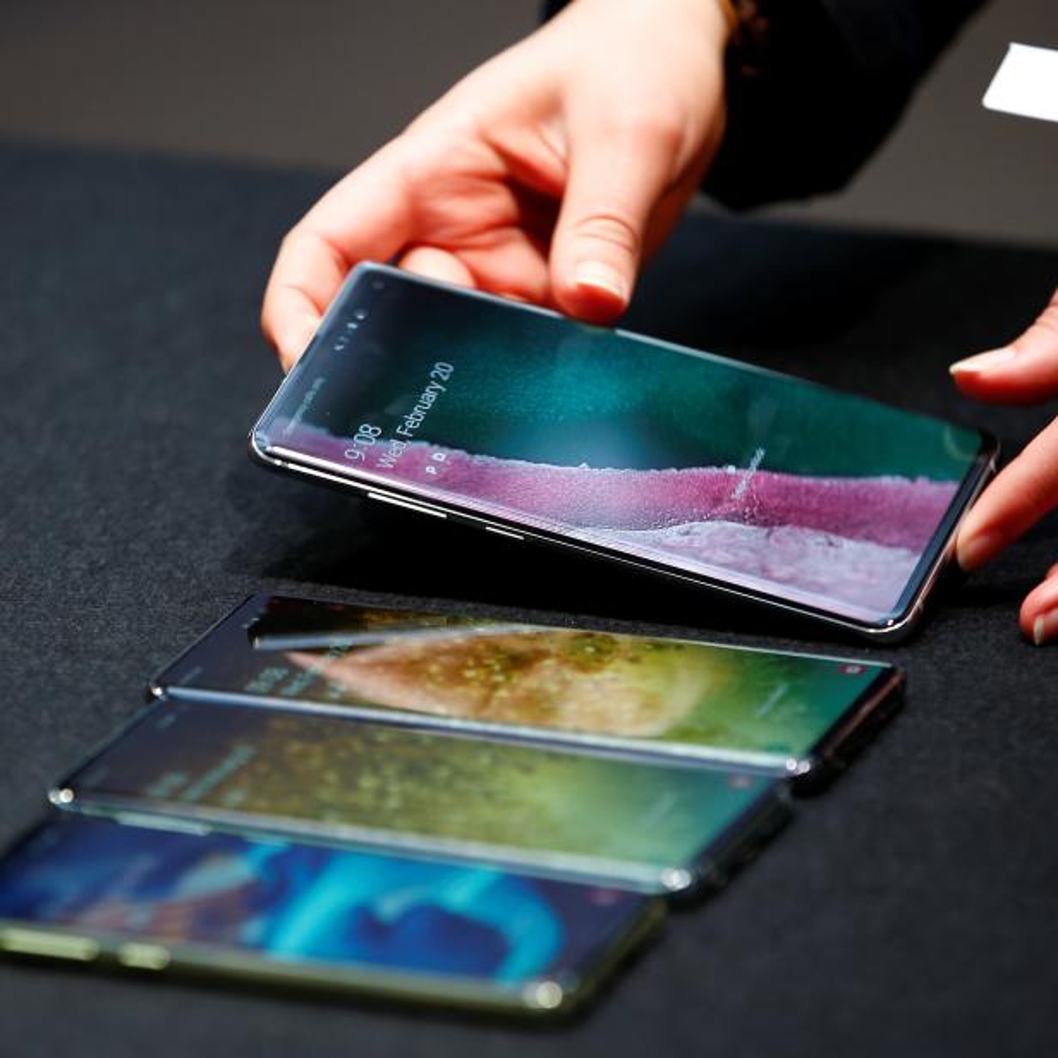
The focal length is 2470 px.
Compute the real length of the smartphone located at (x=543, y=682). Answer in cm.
14.3 cm end to end.
